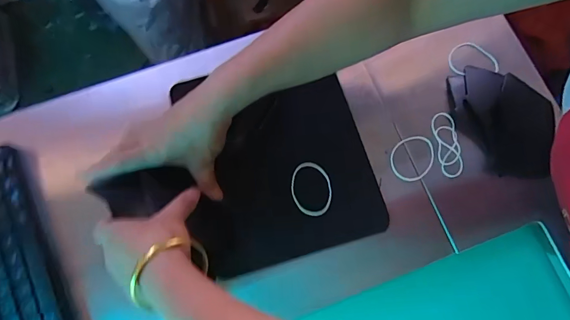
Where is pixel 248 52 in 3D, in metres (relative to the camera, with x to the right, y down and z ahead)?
(-0.036, -0.104, 0.364)

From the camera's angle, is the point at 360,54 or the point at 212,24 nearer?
the point at 360,54

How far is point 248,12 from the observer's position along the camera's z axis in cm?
110.2

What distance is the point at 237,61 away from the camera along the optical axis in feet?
1.197

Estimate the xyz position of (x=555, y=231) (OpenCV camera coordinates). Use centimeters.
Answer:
(30.6, 8.1, 42.5)

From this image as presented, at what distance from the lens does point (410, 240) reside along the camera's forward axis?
489mm

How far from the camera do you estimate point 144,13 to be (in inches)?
40.44

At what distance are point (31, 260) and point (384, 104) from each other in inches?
19.05

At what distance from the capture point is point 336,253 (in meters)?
0.494

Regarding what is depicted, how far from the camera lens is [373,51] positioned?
36.1 centimetres

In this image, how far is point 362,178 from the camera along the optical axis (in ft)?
1.616

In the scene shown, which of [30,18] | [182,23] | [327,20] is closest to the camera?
[327,20]

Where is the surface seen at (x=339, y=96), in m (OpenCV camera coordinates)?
(0.068, -0.079, 0.467)

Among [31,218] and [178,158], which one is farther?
[31,218]

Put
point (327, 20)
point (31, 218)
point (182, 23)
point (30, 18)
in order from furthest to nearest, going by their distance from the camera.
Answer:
1. point (30, 18)
2. point (182, 23)
3. point (31, 218)
4. point (327, 20)

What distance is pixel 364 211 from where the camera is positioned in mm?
500

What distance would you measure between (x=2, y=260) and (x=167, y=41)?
81.7 cm

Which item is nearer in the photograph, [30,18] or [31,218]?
[31,218]

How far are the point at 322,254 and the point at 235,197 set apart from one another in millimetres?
137

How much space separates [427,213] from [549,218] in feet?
0.435

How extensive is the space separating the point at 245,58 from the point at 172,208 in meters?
0.160

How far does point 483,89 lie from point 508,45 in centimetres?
7.6

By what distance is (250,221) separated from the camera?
0.502 m
